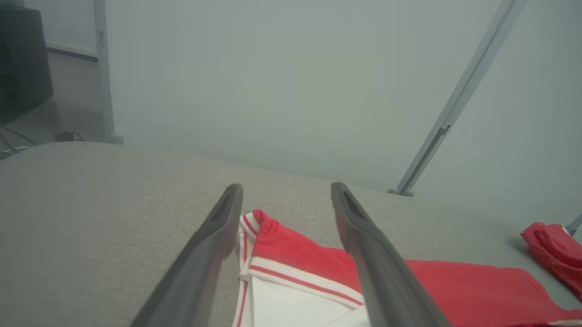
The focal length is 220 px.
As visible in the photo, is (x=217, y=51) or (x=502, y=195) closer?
(x=217, y=51)

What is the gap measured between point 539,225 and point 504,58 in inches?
20.50

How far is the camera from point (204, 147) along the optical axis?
2.179ft

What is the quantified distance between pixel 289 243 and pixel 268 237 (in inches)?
0.86

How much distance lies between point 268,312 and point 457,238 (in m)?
0.376

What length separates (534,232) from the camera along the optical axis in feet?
1.294

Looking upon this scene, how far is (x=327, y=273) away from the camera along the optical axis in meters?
0.208

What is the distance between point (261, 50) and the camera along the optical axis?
0.554 meters

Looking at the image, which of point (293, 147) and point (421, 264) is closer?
point (421, 264)

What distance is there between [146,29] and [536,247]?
36.61 inches

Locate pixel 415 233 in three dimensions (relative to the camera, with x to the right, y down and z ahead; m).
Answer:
(0.201, 0.099, 0.358)

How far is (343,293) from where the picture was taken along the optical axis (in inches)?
7.69

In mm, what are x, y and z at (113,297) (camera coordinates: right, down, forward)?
(-146, 102, 174)

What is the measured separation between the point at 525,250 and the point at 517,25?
2.045 ft

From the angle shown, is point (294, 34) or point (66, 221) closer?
point (66, 221)

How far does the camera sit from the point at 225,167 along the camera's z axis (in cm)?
39.8

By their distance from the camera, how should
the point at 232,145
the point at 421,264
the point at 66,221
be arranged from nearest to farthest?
the point at 66,221 < the point at 421,264 < the point at 232,145

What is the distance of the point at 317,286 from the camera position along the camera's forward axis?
0.647ft

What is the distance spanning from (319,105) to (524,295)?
21.99 inches

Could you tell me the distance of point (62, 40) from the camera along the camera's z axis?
2.011m

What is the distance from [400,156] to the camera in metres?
0.754

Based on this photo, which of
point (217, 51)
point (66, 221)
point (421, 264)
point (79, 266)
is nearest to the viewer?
point (79, 266)

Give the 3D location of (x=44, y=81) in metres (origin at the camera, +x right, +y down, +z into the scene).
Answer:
(-1.439, -0.535, 1.208)
